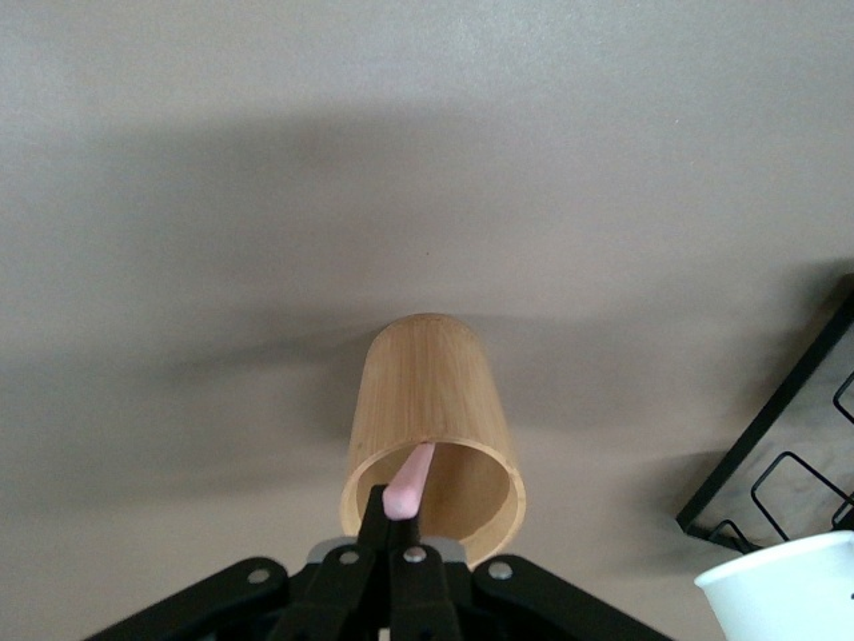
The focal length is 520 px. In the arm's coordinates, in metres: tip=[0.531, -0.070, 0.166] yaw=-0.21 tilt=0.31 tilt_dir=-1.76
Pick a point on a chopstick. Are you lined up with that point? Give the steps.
Chopstick: at (408, 482)
Where the gripper would land: (399, 452)
Gap right in the image ≈ 0.004 m
Gap up in the image ≈ 0.012 m, after correcting for the viewing angle (in raw pixels, the point is below the landing spot)
Image right, in the arm's axes = (cos(yaw), sin(yaw)) = (cos(-0.21), sin(-0.21)) = (0.978, -0.208)
Image up, in the arm's axes = (-sin(yaw), cos(yaw)) = (0.208, 0.978)
Move = gap right × image right + gap up × image up = 0.004 × (0.978, -0.208) + 0.012 × (0.208, 0.978) = (0.006, 0.011) m
Goal = tip + move = (0.531, -0.070) + (0.006, 0.011) = (0.537, -0.059) m
Distance to move = √(0.006² + 0.011²) = 0.013 m
Lined up (within 0.02 m)? 0.013 < 0.02, so yes
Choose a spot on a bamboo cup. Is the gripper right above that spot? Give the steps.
Bamboo cup: at (430, 421)
Where the gripper would land: (399, 452)
Gap right in the image ≈ 0.012 m
Gap up in the image ≈ -0.008 m, after correcting for the viewing angle (in raw pixels, the point is above the landing spot)
Image right, in the arm's axes = (cos(yaw), sin(yaw)) = (cos(-0.21), sin(-0.21)) = (0.978, -0.208)
Image up, in the arm's axes = (-sin(yaw), cos(yaw)) = (0.208, 0.978)
Move = gap right × image right + gap up × image up = 0.012 × (0.978, -0.208) + (-0.008) × (0.208, 0.978) = (0.010, -0.010) m
Goal = tip + move = (0.531, -0.070) + (0.010, -0.010) = (0.541, -0.080) m
Distance to move = √(0.010² + (-0.010)²) = 0.014 m
Lined up (within 0.02 m)? 0.014 < 0.02, so yes
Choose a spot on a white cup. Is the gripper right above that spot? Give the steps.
White cup: at (787, 593)
Where the gripper would land: (399, 452)
Gap right in the image ≈ 0.203 m
Gap up in the image ≈ -0.126 m
Image right, in the arm's axes = (cos(yaw), sin(yaw)) = (cos(-0.21), sin(-0.21)) = (0.978, -0.208)
Image up, in the arm's axes = (-sin(yaw), cos(yaw)) = (0.208, 0.978)
Move = gap right × image right + gap up × image up = 0.203 × (0.978, -0.208) + (-0.126) × (0.208, 0.978) = (0.172, -0.165) m
Goal = tip + move = (0.531, -0.070) + (0.172, -0.165) = (0.703, -0.235) m
Distance to move = √(0.172² + (-0.165)²) = 0.238 m
Lined up (within 0.02 m)? 0.238 ≥ 0.02, so no
